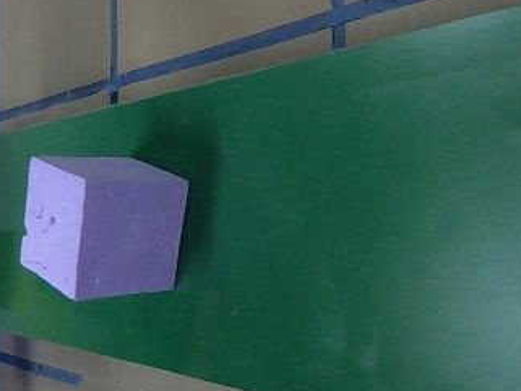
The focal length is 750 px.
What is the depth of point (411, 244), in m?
0.280
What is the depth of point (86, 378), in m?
0.612
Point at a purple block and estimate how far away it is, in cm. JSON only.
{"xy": [104, 229], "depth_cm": 36.8}
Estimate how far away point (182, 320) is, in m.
0.387
